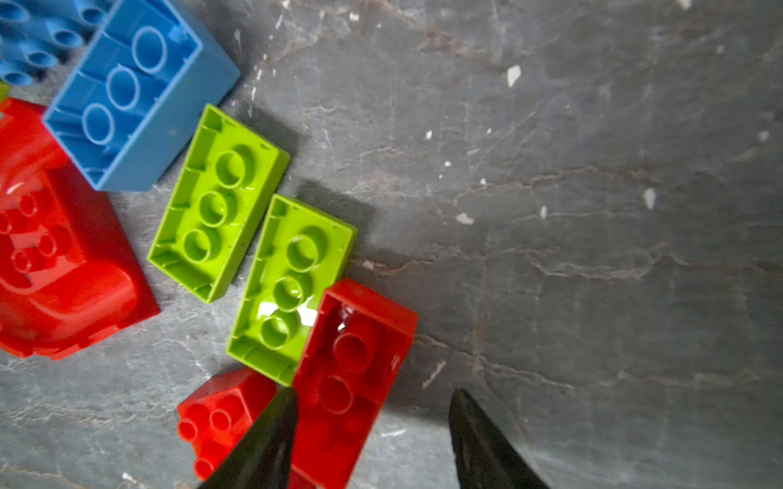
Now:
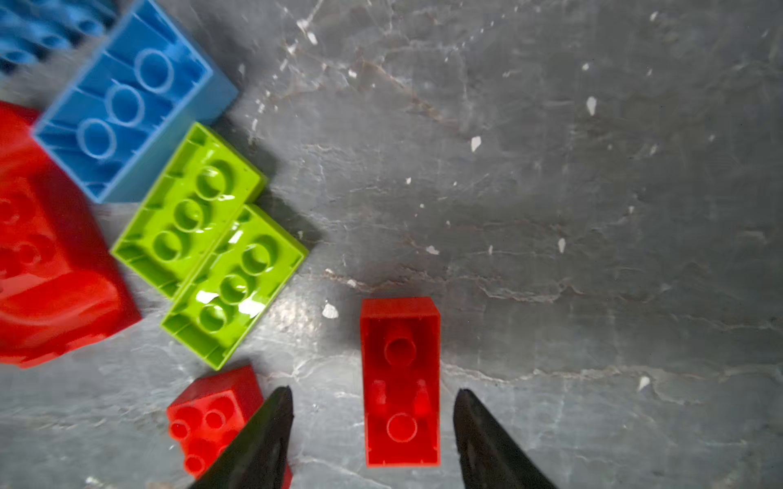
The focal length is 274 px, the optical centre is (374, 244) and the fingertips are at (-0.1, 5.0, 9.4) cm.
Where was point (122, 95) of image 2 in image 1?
[120, 78]
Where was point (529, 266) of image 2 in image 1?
[601, 231]
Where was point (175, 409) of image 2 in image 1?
[185, 406]
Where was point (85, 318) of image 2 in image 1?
[105, 310]
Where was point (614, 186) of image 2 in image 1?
[732, 105]
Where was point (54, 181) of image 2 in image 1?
[71, 175]
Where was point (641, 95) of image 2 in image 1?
out of view
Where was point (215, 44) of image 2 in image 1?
[209, 14]
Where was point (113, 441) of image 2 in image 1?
[142, 438]
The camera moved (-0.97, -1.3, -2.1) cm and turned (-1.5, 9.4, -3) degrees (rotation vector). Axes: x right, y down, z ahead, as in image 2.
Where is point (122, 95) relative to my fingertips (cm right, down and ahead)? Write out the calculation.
Same point in image 1: (120, 78)
Lens distortion: small
With the camera's turn undone = (120, 78) rotated by (1.5, -9.4, 3) degrees = (26, 17)
Parallax in x = 26 - 122 = -96 px
Pixels from centre = 26 - 374 = -348 px
Depth = (focal length * move right - pixels from centre * move ahead) / parallax = (274 * (-0.97) - (-348) * (-2.1)) / (-96) = (-265.78 - 730.8) / (-96) = -996.58 / (-96) = 10.4 cm
Right of the camera ≈ -9.5 cm
Down from the camera ≈ -5.3 cm
From the fingertips = (right, down, depth) - fingertips = (-9.5, -5.3, 10.4) - (-0.1, 5.0, 9.4) = (-9.4, -10.3, 1.0) cm
Would closing now pinch that exact spot? no
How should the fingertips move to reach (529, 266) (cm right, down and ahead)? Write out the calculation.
Same point in image 1: (601, 231)
Lens distortion: small
With the camera's turn undone = (601, 231) rotated by (1.5, -9.4, 3) degrees = (534, 235)
Parallax in y = 235 - 266 = -31 px
Pixels from centre = 235 - 244 = -9 px
Depth = (focal length * move down - pixels from centre * move ahead) / parallax = (274 * (-1.3) - (-9) * (-2.1)) / (-31) = (-356.2 - 18.9) / (-31) = -375.1 / (-31) = 12.1 cm
Right of the camera = (x - centre x) * depth / focal length = (529 - 374) * 12.1 / 274 = 6.8 cm
Down from the camera = (y - centre y) * depth / focal length = (266 - 244) * 12.1 / 274 = 1.0 cm
From the fingertips = (right, down, depth) - fingertips = (6.8, 1.0, 12.1) - (-0.1, 5.0, 9.4) = (6.9, -4.0, 2.7) cm
Would closing now pinch that exact spot? no
